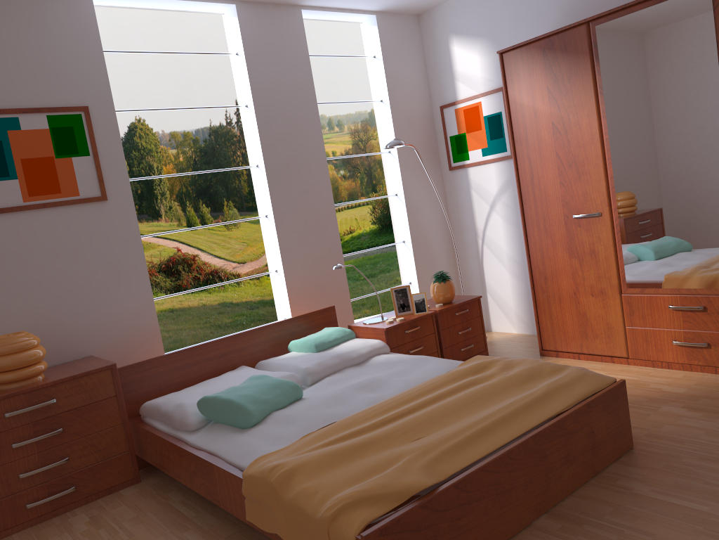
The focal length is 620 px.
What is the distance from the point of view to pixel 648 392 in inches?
126

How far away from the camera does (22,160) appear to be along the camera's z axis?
10.5 ft

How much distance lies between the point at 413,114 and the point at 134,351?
277cm

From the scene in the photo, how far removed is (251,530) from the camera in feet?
8.07

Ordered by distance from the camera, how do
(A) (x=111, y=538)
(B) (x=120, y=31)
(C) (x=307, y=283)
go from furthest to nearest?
1. (B) (x=120, y=31)
2. (C) (x=307, y=283)
3. (A) (x=111, y=538)

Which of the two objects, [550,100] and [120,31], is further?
[120,31]

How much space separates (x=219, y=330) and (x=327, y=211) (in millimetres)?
2272

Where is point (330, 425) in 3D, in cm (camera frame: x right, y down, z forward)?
(-12, 63, 252)

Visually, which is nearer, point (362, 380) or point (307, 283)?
point (362, 380)

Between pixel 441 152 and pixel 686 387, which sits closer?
pixel 686 387

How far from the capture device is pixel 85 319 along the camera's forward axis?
3371mm

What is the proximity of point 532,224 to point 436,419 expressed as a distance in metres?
1.99

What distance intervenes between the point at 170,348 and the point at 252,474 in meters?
3.87

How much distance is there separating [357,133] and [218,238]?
1.86 m

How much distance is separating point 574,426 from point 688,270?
1450 millimetres

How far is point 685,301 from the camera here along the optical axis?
3.35 m

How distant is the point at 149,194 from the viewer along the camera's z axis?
5711mm

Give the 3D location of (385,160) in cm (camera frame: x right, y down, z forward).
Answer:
(21, -86, 493)

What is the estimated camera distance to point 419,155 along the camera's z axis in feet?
15.0

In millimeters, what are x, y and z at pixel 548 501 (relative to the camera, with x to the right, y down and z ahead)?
(677, 831, 2236)

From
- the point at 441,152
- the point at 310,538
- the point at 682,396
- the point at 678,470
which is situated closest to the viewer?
the point at 310,538

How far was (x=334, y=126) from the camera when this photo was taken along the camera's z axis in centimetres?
655

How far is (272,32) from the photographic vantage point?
414 cm
